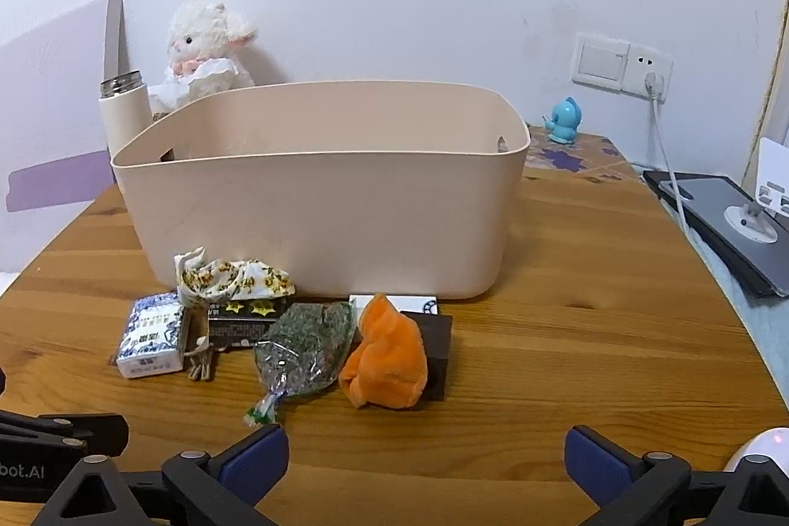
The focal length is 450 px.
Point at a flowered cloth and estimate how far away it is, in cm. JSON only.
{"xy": [231, 278], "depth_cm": 25.7}
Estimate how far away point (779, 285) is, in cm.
46.0
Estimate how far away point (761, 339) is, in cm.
49.2
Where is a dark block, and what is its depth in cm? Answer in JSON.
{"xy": [438, 351], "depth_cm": 24.4}
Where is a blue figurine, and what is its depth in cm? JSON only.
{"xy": [565, 121], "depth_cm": 59.3}
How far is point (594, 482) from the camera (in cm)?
11.1
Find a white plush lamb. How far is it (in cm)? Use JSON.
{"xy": [207, 46], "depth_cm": 49.7}
